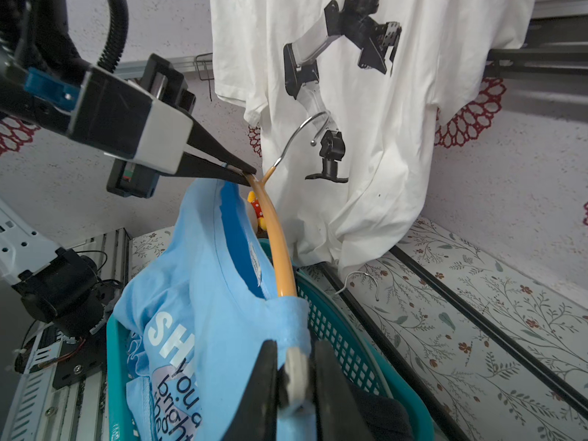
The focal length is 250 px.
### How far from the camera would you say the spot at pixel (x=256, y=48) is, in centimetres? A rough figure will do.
about 41 centimetres

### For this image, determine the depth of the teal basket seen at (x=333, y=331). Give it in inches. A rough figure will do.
about 13 inches

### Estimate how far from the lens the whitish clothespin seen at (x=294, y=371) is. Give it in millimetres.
about 77 millimetres

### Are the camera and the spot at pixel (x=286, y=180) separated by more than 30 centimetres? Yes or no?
yes

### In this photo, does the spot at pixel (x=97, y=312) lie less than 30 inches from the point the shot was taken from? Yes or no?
yes

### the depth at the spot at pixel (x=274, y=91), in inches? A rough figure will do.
about 16 inches

